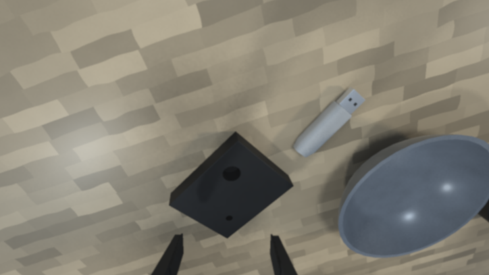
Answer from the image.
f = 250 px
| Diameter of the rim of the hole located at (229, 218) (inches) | 0.2 |
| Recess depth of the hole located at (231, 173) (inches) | 0.4 |
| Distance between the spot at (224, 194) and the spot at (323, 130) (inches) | 3.0 |
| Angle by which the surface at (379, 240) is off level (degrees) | 56 |
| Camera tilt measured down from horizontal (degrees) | 60 |
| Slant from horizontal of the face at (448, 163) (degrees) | 41 |
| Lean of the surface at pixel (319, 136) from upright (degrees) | 89 |
